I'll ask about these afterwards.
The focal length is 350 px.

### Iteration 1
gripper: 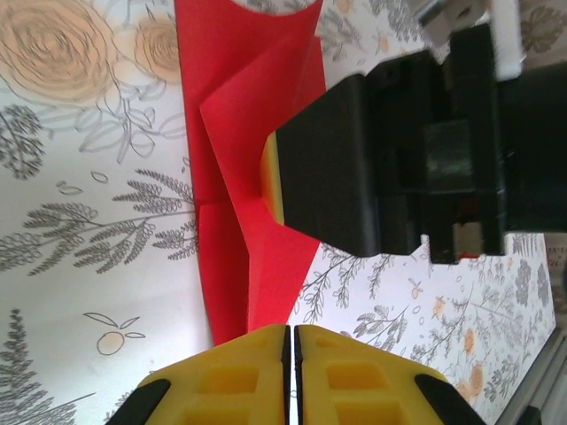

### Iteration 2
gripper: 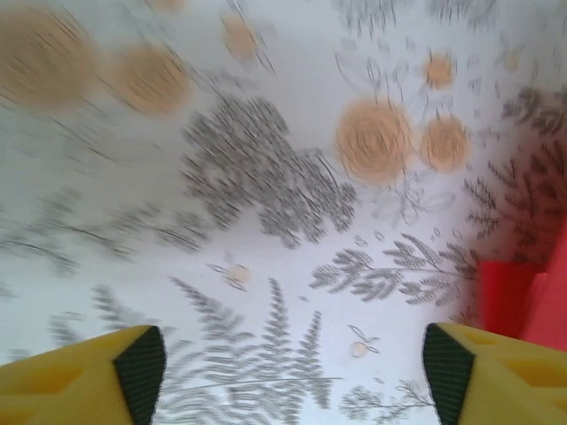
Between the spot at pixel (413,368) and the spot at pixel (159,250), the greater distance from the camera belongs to the spot at pixel (413,368).
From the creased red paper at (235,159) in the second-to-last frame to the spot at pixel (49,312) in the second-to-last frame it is 4 in.
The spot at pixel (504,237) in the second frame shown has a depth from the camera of 8 in.
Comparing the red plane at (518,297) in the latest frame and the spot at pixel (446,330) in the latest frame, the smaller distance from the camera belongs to the spot at pixel (446,330) in the latest frame.
